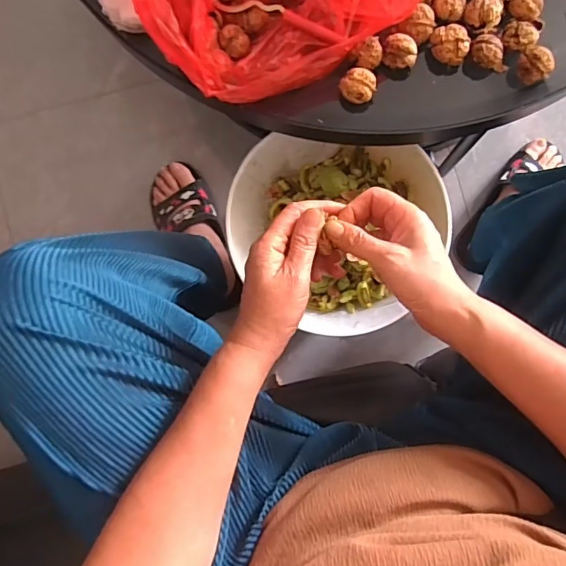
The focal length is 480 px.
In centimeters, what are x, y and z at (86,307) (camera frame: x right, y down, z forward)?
(-14.8, 1.7, 39.3)

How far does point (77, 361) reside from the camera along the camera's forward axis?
37.6 centimetres

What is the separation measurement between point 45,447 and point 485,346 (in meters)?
0.328

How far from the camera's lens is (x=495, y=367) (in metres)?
0.348

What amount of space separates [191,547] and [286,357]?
0.511 meters

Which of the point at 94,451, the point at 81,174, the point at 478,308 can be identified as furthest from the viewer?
the point at 81,174

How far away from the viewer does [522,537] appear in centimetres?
29.8

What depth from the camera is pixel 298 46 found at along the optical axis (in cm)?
47.0

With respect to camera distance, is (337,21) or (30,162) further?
(30,162)

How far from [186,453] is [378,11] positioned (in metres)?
0.432

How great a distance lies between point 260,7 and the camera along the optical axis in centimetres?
47.9

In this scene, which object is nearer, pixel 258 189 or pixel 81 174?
pixel 258 189

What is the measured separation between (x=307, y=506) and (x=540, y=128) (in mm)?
774

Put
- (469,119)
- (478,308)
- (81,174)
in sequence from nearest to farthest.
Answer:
(478,308)
(469,119)
(81,174)

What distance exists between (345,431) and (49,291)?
279 millimetres

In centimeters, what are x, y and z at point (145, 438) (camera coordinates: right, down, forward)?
(-10.4, 12.0, 39.6)

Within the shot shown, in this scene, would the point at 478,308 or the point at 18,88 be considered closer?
the point at 478,308

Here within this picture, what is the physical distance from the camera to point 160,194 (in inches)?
34.45

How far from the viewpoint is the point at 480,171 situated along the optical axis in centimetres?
83.5

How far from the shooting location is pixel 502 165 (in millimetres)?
837

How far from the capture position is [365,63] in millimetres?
481

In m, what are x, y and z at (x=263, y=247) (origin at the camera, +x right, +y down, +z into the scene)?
(-0.013, -0.029, 0.384)

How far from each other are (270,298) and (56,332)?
154 millimetres
